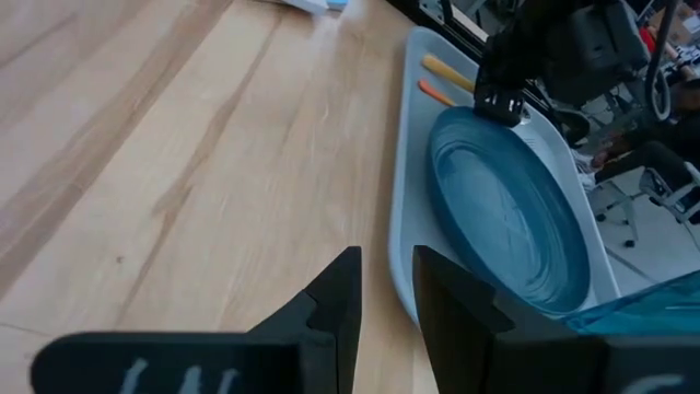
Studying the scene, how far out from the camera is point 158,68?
249 millimetres

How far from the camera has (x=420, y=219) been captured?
0.326 meters

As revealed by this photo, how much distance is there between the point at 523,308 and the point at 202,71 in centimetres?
27.5

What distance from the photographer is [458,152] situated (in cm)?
41.0

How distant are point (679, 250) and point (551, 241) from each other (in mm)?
3975

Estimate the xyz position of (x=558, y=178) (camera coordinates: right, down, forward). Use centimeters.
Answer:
(31.9, -3.2, 54.4)

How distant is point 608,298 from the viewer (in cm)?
42.7

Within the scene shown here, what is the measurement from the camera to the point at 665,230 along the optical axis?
10.705 feet

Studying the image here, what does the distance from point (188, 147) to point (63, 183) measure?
0.231ft

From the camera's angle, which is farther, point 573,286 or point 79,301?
point 573,286

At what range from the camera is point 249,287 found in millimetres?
212

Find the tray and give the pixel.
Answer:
[407, 220]

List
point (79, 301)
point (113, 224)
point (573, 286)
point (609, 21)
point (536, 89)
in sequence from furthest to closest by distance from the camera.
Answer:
point (536, 89), point (573, 286), point (609, 21), point (113, 224), point (79, 301)

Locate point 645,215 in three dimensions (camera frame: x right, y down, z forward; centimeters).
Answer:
(271.3, 13.7, 323.8)

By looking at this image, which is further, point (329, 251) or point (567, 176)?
point (567, 176)

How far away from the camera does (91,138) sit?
0.202 meters

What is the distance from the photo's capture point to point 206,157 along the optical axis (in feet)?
0.778

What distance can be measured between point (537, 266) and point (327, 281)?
386mm
